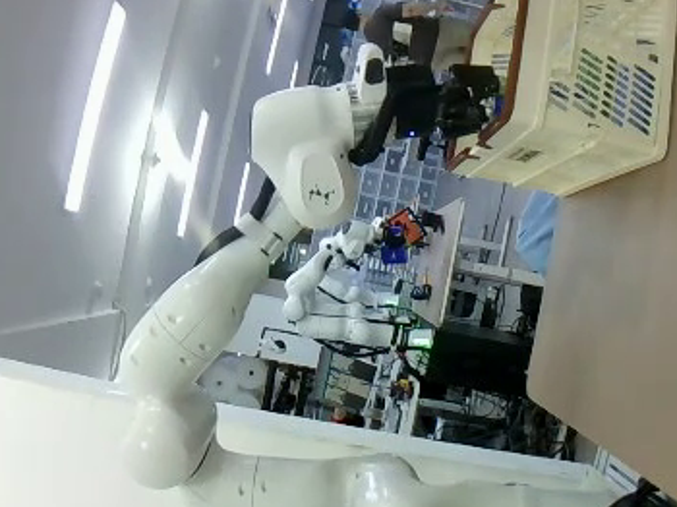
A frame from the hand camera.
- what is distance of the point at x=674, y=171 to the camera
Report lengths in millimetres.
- It's 714 mm away.
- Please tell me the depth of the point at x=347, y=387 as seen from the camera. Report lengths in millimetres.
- Roughly 3609 mm from the viewpoint.
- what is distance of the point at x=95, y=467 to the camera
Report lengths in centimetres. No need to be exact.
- Close to 185 cm.
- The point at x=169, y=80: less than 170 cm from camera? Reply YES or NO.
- NO.
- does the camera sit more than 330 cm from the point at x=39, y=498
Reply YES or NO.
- NO.
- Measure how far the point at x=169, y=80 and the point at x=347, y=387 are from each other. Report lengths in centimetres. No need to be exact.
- About 210 cm apart.
